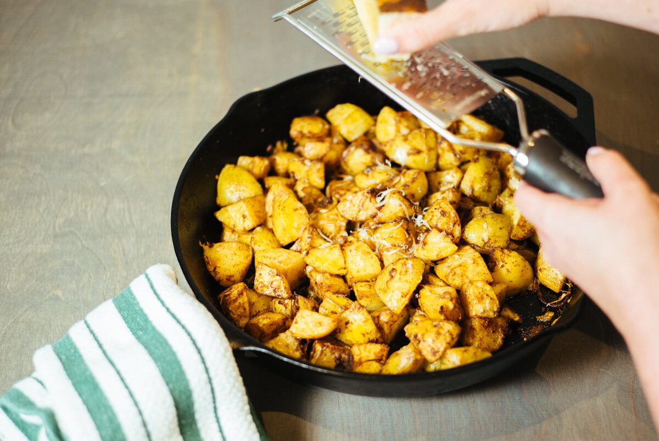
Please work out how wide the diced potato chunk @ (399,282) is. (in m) 0.026
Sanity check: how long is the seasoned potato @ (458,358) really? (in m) 0.040
